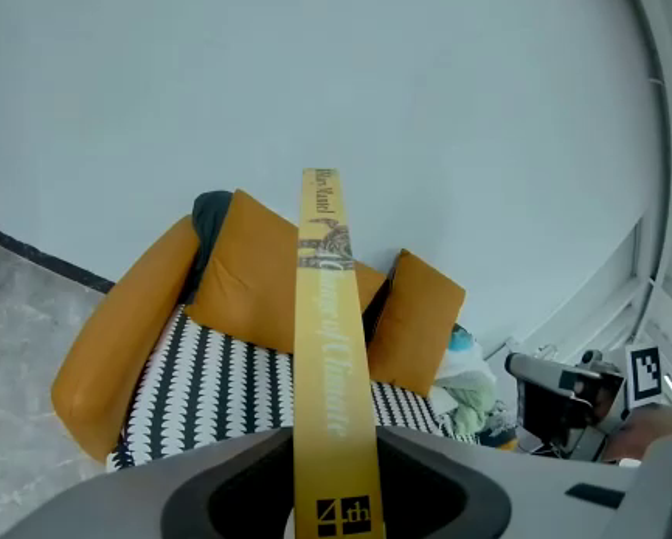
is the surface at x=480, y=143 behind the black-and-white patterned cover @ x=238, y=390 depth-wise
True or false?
True.
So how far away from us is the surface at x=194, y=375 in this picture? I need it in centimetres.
Relative to the camera, the surface at x=194, y=375 sits at a depth of 42.8 cm.
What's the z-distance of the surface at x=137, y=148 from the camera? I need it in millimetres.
From the lens, the surface at x=137, y=148 is about 539 mm away.
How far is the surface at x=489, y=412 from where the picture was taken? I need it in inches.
The surface at x=489, y=412 lies at roughly 36.1 in from the camera.
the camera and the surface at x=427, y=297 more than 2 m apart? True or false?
False.
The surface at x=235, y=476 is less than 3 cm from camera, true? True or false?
False.
